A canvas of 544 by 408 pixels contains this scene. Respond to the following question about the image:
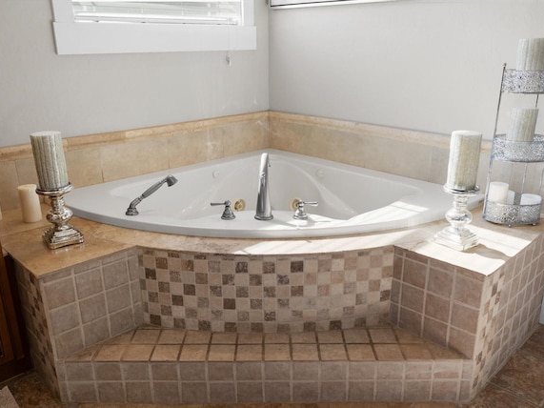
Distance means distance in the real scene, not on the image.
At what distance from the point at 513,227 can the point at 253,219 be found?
106cm

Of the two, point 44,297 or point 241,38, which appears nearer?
point 44,297

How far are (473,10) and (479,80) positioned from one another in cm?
31

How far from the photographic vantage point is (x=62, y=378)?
1.71 m

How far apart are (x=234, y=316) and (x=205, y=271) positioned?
21 cm

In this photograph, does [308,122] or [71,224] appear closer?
[71,224]

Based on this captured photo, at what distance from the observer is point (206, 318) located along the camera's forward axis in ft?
6.01

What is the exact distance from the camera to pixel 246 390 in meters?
1.74

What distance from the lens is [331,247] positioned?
1.79 metres

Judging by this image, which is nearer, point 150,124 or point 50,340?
point 50,340

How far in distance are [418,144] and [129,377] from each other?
174 centimetres

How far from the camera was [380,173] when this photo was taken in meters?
2.69

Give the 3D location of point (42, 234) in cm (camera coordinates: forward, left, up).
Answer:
(196, 91, -12)

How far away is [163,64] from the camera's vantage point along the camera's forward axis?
8.76ft

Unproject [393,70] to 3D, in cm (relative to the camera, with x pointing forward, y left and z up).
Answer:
(256, -63, 70)

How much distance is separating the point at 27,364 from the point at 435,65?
7.26 ft

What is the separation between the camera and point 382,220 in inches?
77.6

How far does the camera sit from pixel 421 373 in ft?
5.61

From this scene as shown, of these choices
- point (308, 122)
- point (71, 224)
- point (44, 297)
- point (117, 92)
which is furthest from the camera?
point (308, 122)

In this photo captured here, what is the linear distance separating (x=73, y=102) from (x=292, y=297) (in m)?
1.46

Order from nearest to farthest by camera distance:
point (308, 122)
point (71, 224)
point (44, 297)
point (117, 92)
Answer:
point (44, 297), point (71, 224), point (117, 92), point (308, 122)

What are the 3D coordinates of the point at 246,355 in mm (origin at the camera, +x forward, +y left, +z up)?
(1722, 90, -528)

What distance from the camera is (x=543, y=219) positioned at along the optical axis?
2067 millimetres
